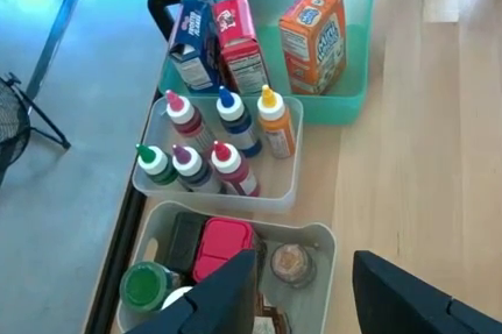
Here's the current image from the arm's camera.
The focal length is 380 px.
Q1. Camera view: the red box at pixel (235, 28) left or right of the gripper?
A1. left

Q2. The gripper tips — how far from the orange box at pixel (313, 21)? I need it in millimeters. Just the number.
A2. 347

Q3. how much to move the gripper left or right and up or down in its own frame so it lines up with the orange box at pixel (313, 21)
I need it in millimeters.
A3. right 35; up 97

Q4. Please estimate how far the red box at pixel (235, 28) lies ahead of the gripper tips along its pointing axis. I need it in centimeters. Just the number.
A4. 34

